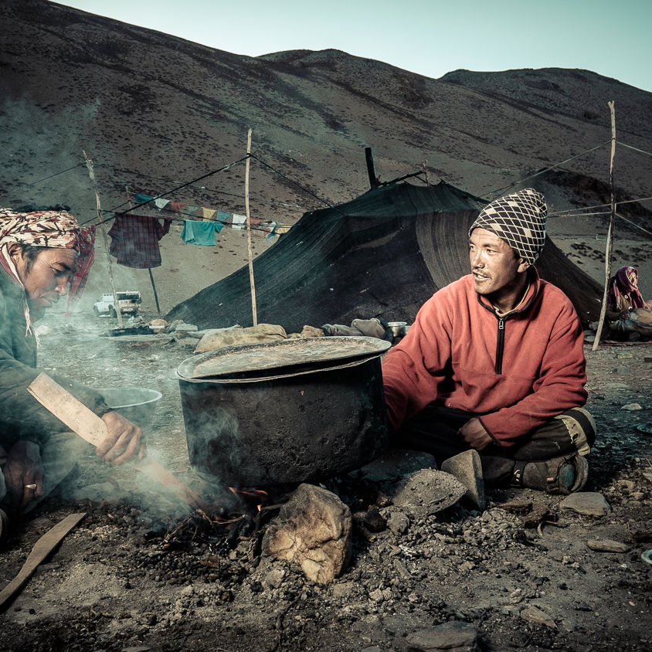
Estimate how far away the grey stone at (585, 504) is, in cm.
269.1
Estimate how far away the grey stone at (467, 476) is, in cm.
269.5
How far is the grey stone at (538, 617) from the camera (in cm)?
186.1
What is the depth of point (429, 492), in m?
2.547
